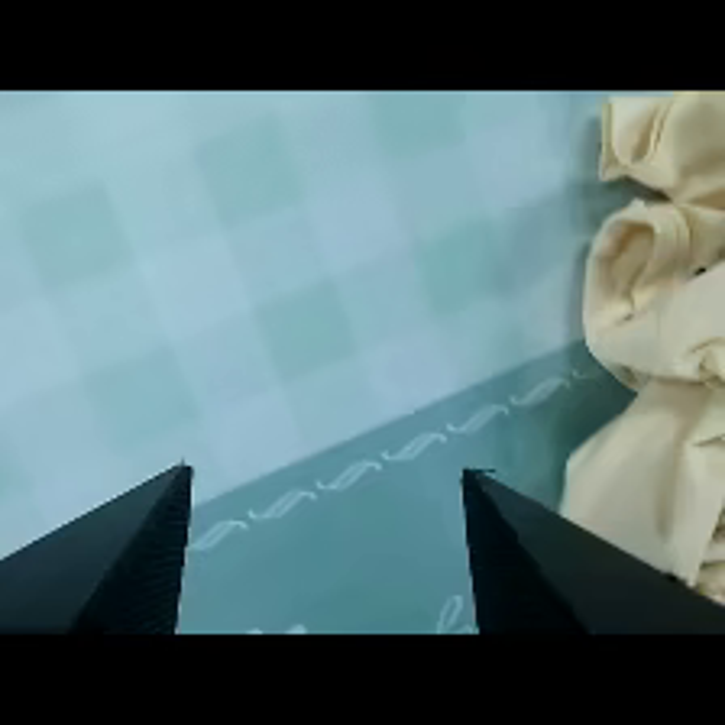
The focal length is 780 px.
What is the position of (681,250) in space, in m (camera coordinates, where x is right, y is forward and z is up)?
(0.157, 0.354, 0.057)

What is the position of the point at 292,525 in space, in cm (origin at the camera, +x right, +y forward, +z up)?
(-2.2, 37.4, -7.3)

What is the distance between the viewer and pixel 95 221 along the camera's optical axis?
333 millimetres

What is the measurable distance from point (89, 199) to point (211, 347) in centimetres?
8.2

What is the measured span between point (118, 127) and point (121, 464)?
14.7 centimetres

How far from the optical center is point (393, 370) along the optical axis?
0.370 m

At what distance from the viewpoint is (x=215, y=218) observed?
34.2 centimetres

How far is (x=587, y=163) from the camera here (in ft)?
1.211

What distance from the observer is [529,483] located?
398 mm

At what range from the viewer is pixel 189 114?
33.3 cm

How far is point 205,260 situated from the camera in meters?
0.344

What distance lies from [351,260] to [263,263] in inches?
1.58

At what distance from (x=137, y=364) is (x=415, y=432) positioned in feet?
0.443

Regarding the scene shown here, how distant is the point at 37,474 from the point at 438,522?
192mm

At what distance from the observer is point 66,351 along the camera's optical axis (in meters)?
0.338

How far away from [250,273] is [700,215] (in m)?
0.207

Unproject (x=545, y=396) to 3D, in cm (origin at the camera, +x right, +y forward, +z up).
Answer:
(10.4, 38.9, -1.1)

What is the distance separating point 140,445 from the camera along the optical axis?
0.351m
